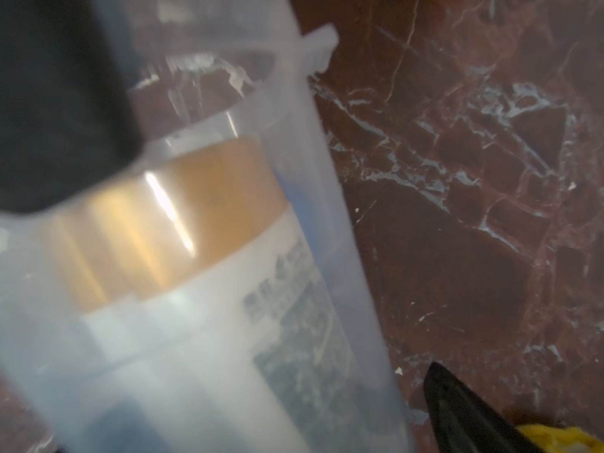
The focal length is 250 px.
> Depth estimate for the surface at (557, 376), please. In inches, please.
about 6.4 in
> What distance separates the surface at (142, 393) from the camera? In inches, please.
about 3.0 in
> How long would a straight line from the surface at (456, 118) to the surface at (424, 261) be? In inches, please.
about 3.1 in
